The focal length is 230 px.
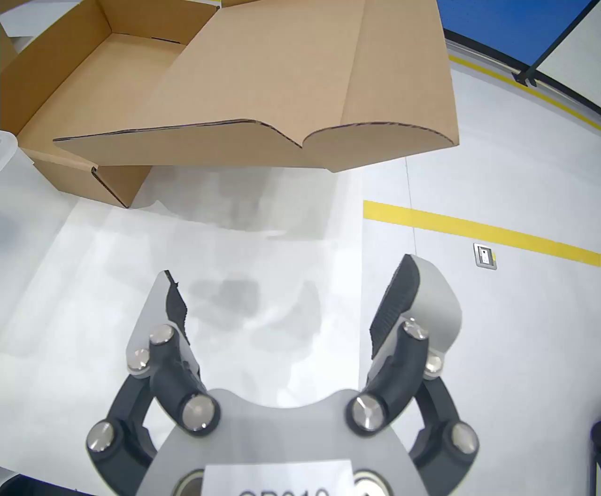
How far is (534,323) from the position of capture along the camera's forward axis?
0.942 metres

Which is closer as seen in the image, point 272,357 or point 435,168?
point 272,357

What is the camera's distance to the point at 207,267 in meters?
0.245

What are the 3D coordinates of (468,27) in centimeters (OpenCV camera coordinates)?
(117.3, -148.3, 132.6)

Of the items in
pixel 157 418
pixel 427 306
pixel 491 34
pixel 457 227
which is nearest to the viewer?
pixel 427 306

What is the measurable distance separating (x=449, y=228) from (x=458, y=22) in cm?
148.1

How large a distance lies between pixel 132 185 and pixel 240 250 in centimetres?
14.0

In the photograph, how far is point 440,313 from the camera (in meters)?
0.079

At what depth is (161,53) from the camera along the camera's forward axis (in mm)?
339

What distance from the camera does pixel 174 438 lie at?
53 millimetres

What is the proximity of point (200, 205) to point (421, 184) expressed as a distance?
1134mm

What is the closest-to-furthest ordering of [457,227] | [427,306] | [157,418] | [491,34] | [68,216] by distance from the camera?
[427,306], [157,418], [68,216], [457,227], [491,34]

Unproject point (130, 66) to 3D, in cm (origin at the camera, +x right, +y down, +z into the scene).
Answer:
(-25.2, -28.1, 32.4)

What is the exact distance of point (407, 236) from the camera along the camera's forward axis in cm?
101.6

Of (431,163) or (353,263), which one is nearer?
(353,263)

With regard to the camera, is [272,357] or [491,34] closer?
[272,357]

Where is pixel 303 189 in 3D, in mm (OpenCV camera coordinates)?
(11, -74, 290)

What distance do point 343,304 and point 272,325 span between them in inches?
3.17

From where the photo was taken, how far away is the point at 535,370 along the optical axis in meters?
0.869

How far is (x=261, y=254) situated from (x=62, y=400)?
221 mm

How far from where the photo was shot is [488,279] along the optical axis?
0.994 metres

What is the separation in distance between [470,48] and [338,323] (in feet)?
7.509

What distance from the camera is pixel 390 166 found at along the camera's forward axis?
1094 mm
